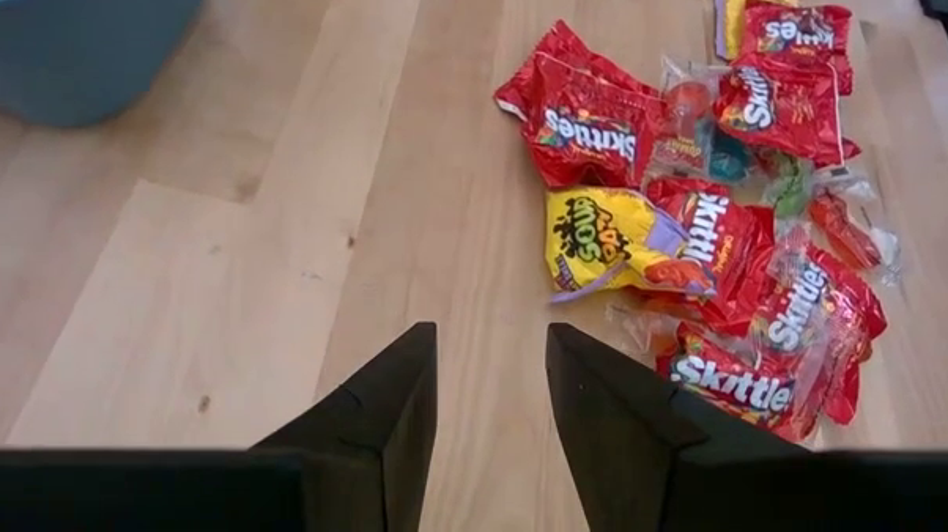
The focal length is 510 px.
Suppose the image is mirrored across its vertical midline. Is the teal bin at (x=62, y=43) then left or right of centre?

right

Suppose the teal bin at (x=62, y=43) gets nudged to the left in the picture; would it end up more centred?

no

